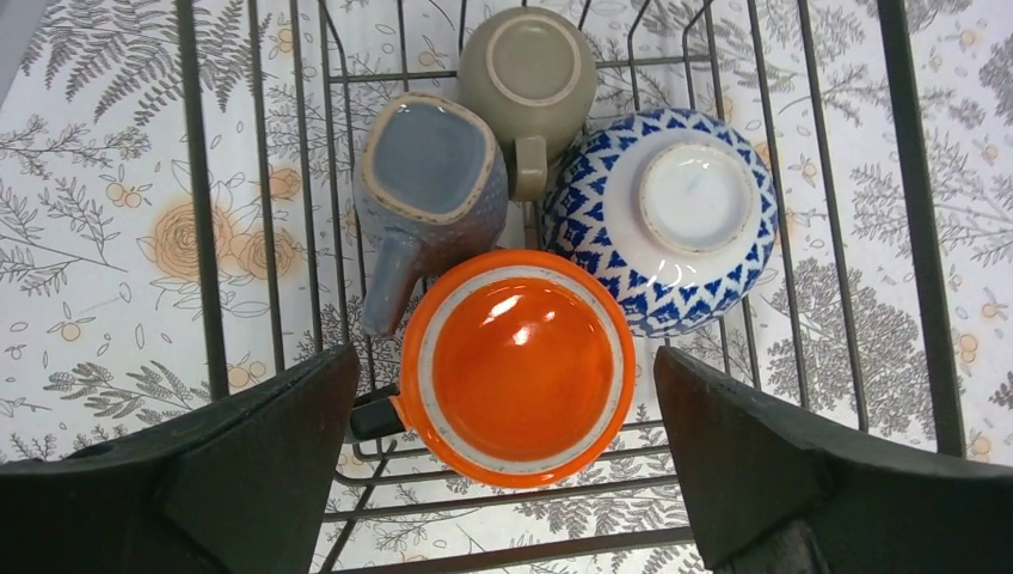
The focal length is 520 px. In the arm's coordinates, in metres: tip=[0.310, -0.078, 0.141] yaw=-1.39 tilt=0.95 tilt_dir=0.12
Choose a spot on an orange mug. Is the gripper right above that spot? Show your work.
Orange mug: at (511, 397)
Going straight down, the gripper lands at: (496, 353)
Gap right in the picture ≈ 0.005 m
Gap up in the picture ≈ -0.015 m
Picture right, in the arm's axes = (cos(yaw), sin(yaw)) = (cos(-1.39), sin(-1.39)) = (0.180, -0.984)
Picture up, in the arm's axes = (-sin(yaw), cos(yaw)) = (0.984, 0.180)
Move = gap right × picture right + gap up × picture up = 0.005 × (0.180, -0.984) + (-0.015) × (0.984, 0.180) = (-0.014, -0.008) m
Goal = tip + move = (0.310, -0.078) + (-0.014, -0.008) = (0.296, -0.086) m
Length of the move = √((-0.014)² + (-0.008)²) = 0.016 m
Lined up (within 0.02 m)? 0.016 < 0.02, so yes
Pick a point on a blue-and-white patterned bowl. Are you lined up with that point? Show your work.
Blue-and-white patterned bowl: at (660, 218)
Going straight down, the gripper lands at: (496, 353)
Gap right in the picture ≈ 0.068 m
Gap up in the picture ≈ 0.054 m
Picture right, in the arm's axes = (cos(yaw), sin(yaw)) = (cos(-1.39), sin(-1.39)) = (0.180, -0.984)
Picture up, in the arm's axes = (-sin(yaw), cos(yaw)) = (0.984, 0.180)
Move = gap right × picture right + gap up × picture up = 0.068 × (0.180, -0.984) + 0.054 × (0.984, 0.180) = (0.065, -0.057) m
Goal = tip + move = (0.310, -0.078) + (0.065, -0.057) = (0.375, -0.135) m
Length of the move = √(0.065² + (-0.057)²) = 0.086 m
Lined up (within 0.02 m)? 0.086 ≥ 0.02, so no
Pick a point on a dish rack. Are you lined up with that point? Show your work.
Dish rack: at (698, 59)
Going straight down, the gripper lands at: (496, 353)
Gap right in the picture ≈ 0.125 m
Gap up in the picture ≈ 0.167 m
Picture right, in the arm's axes = (cos(yaw), sin(yaw)) = (cos(-1.39), sin(-1.39)) = (0.180, -0.984)
Picture up, in the arm's axes = (-sin(yaw), cos(yaw)) = (0.984, 0.180)
Move = gap right × picture right + gap up × picture up = 0.125 × (0.180, -0.984) + 0.167 × (0.984, 0.180) = (0.187, -0.093) m
Goal = tip + move = (0.310, -0.078) + (0.187, -0.093) = (0.497, -0.171) m
Length of the move = √(0.187² + (-0.093)²) = 0.209 m
Lined up (within 0.02 m)? 0.209 ≥ 0.02, so no
